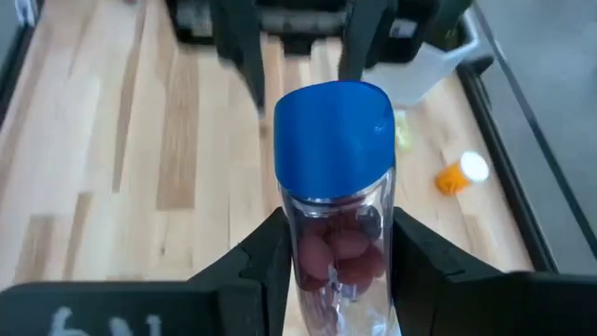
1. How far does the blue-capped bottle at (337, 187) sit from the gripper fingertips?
The gap between the jaw tips and the blue-capped bottle at (337, 187) is about 1.3 in.
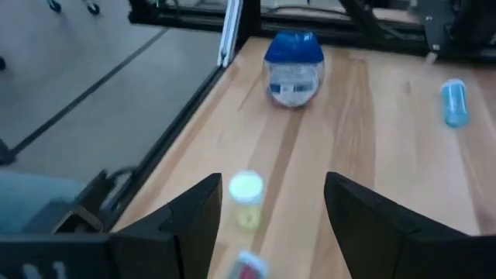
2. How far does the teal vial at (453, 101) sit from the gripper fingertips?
The gap between the jaw tips and the teal vial at (453, 101) is about 12.5 in.
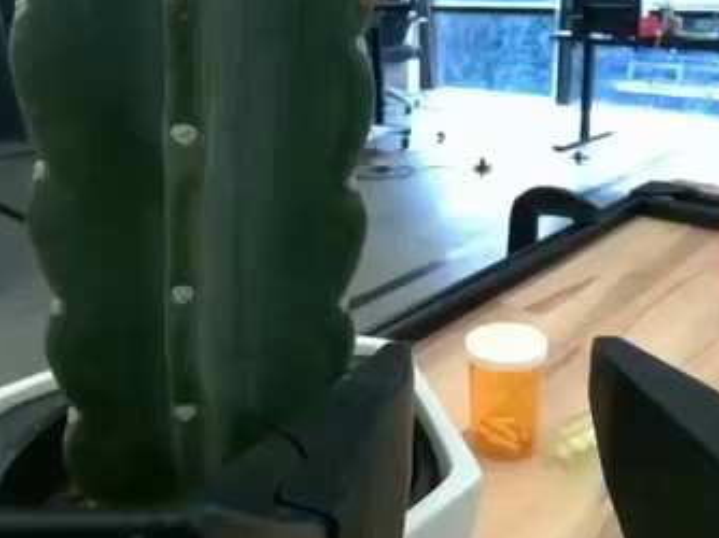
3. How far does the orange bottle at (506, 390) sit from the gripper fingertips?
The gap between the jaw tips and the orange bottle at (506, 390) is about 10.8 in.
